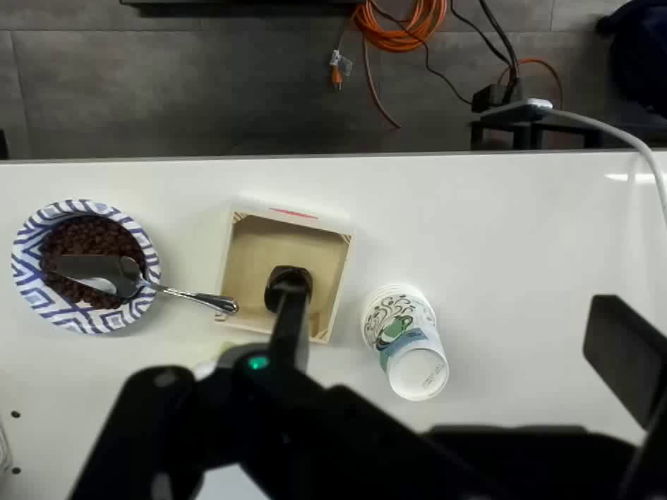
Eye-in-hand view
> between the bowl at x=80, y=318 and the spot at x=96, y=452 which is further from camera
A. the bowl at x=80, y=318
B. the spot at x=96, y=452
A. the bowl at x=80, y=318
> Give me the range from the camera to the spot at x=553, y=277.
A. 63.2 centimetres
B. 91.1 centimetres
A. 63.2 centimetres
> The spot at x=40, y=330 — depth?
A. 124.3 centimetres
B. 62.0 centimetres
B. 62.0 centimetres
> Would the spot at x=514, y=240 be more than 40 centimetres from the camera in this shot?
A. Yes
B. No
A. Yes
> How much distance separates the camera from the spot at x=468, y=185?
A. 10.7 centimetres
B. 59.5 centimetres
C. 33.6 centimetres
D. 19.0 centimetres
B. 59.5 centimetres
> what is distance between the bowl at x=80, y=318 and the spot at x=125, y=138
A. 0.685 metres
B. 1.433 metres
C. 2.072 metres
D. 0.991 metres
D. 0.991 metres
